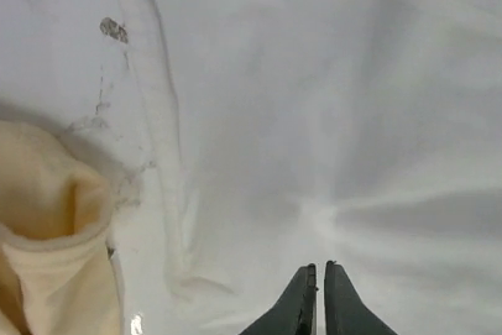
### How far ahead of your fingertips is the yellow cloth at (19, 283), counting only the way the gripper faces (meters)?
0.010 m

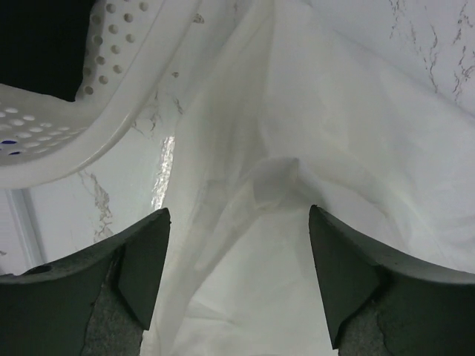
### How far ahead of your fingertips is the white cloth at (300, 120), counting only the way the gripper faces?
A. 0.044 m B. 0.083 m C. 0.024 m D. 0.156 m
B

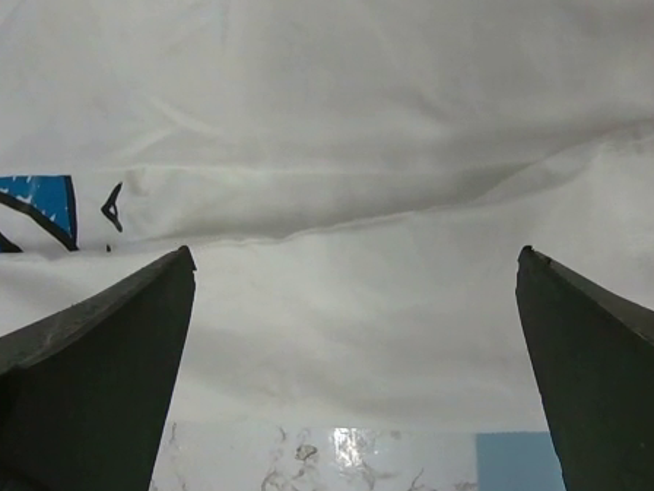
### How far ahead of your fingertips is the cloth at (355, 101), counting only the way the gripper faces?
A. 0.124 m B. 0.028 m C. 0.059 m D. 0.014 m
A

